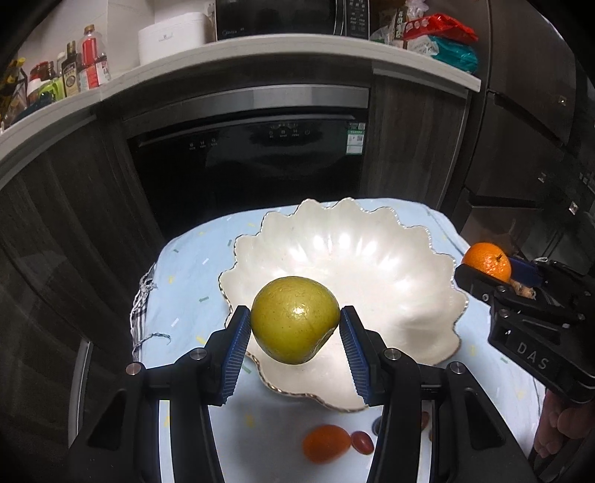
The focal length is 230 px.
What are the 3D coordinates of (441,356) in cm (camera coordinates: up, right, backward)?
(-10.2, 14.4, -17.3)

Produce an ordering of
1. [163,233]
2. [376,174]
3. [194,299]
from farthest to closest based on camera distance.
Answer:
1. [163,233]
2. [376,174]
3. [194,299]

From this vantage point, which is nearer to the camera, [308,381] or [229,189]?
[308,381]

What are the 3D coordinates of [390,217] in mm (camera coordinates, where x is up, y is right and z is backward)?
(52, 142, -314)

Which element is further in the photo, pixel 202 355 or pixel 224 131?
pixel 224 131

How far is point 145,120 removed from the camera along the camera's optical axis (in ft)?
1.227

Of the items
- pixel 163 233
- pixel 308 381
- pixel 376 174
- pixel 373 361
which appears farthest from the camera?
pixel 163 233

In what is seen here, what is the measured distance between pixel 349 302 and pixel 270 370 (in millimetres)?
141

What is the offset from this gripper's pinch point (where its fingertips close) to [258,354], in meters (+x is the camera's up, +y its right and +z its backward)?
(-0.060, -0.033, -0.066)

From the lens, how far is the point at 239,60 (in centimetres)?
32.8

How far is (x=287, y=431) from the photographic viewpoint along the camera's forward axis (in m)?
0.178

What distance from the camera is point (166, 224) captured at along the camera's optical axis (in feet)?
1.965

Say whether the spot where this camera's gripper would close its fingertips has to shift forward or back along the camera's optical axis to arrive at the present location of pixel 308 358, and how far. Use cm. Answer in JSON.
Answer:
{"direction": "back", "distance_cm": 2.5}

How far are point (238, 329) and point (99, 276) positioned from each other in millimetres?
472

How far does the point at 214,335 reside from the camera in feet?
0.294

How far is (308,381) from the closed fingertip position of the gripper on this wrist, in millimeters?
115

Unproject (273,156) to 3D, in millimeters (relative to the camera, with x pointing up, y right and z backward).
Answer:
(228, -51, -508)

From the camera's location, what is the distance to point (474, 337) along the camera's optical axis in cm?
22.7

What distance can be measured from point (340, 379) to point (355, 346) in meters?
0.154

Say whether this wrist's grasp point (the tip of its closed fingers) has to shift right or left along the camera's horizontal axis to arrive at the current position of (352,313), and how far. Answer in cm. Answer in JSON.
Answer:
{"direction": "right", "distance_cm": 2.9}

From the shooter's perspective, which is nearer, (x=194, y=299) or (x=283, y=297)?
(x=283, y=297)

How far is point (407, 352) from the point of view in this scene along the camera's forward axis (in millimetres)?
220

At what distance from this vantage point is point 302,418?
188 mm

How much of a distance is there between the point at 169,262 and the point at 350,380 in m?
0.317

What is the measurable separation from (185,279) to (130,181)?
382mm

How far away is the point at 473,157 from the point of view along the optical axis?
473 millimetres
